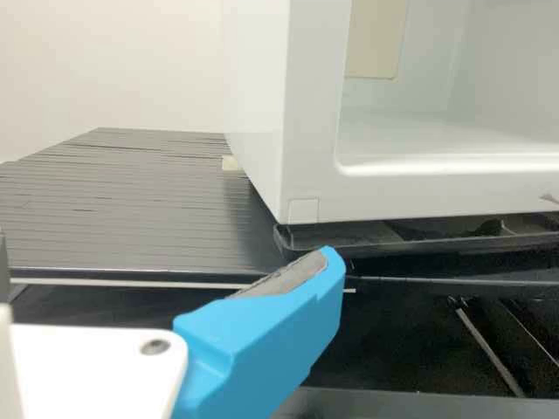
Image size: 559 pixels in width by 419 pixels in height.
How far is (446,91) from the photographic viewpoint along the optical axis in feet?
1.612

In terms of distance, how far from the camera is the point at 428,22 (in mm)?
460
